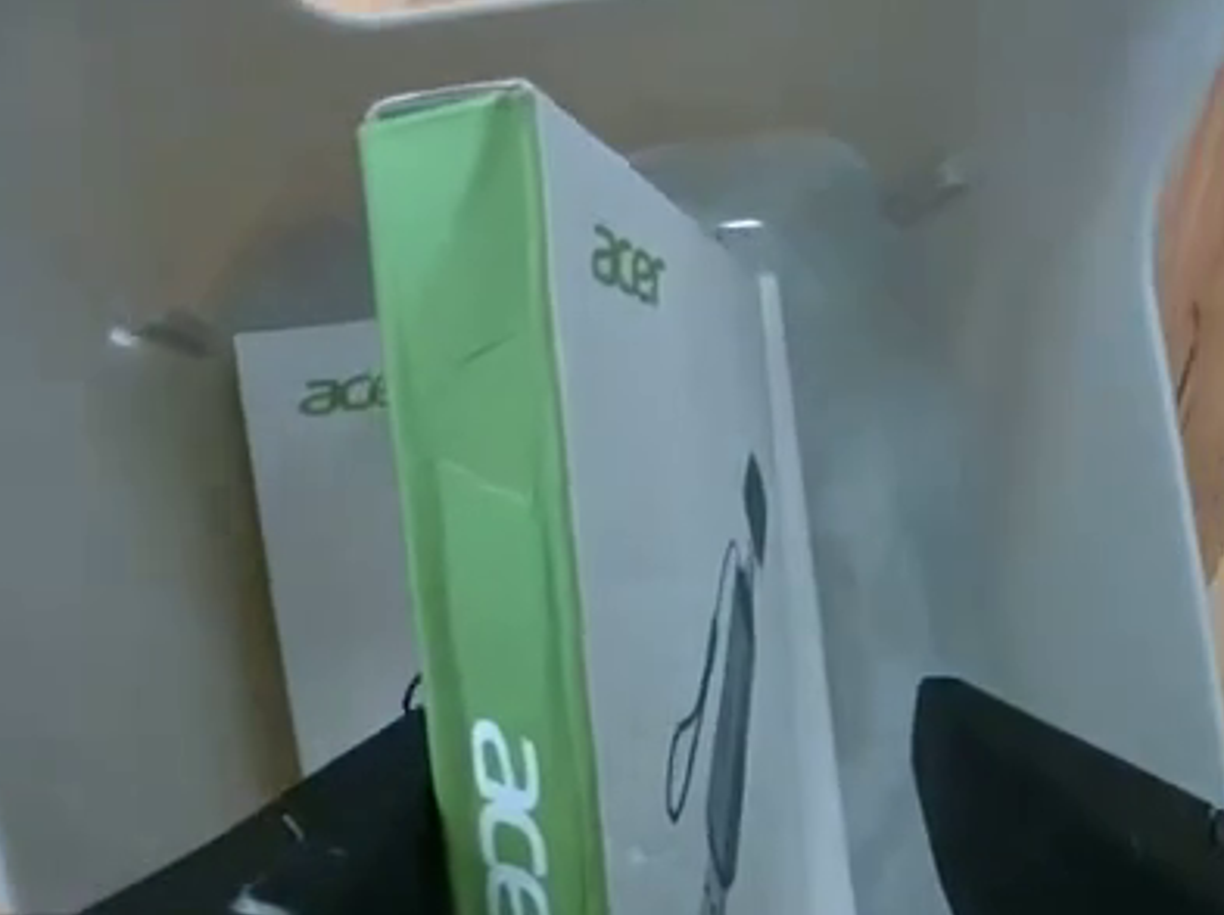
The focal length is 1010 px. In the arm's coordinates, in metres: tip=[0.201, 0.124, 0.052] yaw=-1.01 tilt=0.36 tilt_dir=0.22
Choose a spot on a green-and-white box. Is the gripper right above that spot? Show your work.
Green-and-white box: at (583, 580)
Going straight down, the gripper lands at: (644, 657)
Offset right in the picture ≈ -0.018 m
Offset up in the picture ≈ 0.018 m
Picture right, in the arm's axes = (cos(yaw), sin(yaw)) = (cos(-1.01), sin(-1.01)) = (0.532, -0.847)
Picture up, in the arm's axes = (-sin(yaw), cos(yaw)) = (0.847, 0.532)
Move = offset right × picture right + offset up × picture up = -0.018 × (0.532, -0.847) + 0.018 × (0.847, 0.532) = (0.006, 0.025) m
New position = tip + move = (0.201, 0.124) + (0.006, 0.025) = (0.207, 0.149) m
Distance to move = √(0.006² + 0.025²) = 0.026 m
Lined up (within 0.02 m)? 0.026 ≥ 0.02, so no
